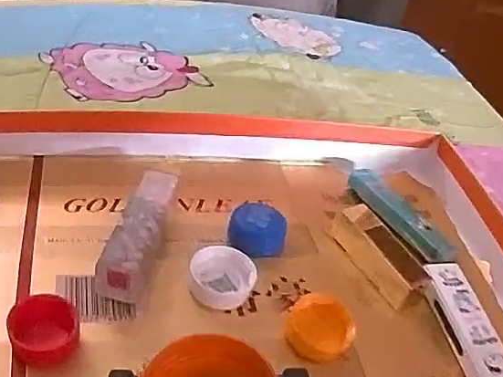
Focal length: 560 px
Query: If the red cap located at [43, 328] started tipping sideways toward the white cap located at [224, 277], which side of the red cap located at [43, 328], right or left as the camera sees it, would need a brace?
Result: right
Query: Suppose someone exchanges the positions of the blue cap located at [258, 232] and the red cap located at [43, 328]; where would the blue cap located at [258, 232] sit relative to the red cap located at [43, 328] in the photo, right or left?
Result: left
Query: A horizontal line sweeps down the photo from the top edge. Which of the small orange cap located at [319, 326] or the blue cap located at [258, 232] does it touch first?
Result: the blue cap
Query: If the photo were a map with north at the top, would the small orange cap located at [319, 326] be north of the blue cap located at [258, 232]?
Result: no
